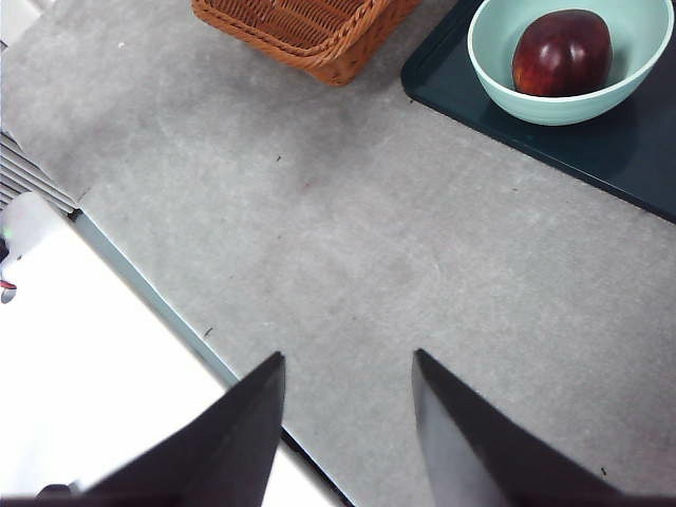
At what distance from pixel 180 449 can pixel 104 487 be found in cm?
1.2

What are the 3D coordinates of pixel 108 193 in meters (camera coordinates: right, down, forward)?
(-0.231, -0.057, 0.465)

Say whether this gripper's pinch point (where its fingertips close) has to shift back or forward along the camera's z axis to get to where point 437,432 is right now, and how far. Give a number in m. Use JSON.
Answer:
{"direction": "back", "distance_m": 0.026}

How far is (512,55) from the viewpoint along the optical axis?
35.9cm

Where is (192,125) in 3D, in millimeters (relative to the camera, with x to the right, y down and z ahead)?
(-150, -124, 466)

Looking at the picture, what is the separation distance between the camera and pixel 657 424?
25.4cm

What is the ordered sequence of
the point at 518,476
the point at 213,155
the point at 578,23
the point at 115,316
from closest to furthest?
the point at 518,476 → the point at 578,23 → the point at 115,316 → the point at 213,155

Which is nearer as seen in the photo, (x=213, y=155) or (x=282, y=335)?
(x=282, y=335)

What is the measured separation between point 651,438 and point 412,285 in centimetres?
15.8

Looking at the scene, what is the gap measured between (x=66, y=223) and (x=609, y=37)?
484 mm

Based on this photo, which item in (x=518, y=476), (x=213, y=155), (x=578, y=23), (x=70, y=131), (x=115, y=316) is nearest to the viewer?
(x=518, y=476)

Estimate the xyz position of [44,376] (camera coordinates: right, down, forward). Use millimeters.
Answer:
(-251, 104, 397)

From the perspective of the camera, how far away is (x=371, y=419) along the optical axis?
0.990ft

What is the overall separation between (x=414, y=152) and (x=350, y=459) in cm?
22.6

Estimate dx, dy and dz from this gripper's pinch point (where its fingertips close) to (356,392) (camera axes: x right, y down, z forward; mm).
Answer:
(6, 62, 188)

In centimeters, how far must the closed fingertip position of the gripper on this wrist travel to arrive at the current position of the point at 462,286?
20.8

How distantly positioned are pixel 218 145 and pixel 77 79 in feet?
0.819

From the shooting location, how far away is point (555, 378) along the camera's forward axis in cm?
27.9

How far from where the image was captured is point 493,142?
354 mm

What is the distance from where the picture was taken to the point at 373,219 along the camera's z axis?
0.359 metres

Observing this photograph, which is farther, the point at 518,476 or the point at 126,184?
the point at 126,184

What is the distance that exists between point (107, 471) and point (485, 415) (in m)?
0.347

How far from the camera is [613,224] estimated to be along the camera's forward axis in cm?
30.3

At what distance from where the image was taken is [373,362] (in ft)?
1.036

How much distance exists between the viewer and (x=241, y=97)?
1.508 ft

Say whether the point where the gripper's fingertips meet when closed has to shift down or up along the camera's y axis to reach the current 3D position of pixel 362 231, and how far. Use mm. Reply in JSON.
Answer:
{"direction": "up", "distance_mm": 45}

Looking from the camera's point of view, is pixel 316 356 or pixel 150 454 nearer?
pixel 150 454
